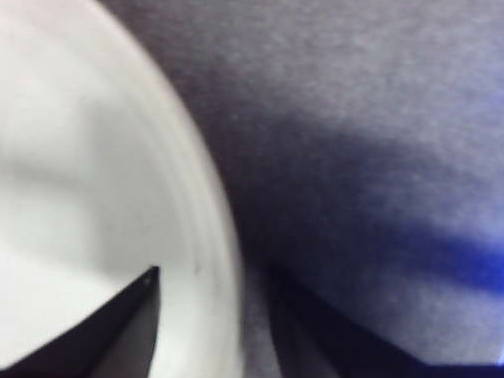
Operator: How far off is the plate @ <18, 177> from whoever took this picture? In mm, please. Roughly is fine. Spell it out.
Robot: One hundred fifty-two millimetres.
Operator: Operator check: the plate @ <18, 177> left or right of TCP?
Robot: Left.
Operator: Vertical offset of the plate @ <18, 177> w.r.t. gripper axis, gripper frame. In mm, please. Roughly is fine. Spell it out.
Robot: Up twenty-two millimetres.
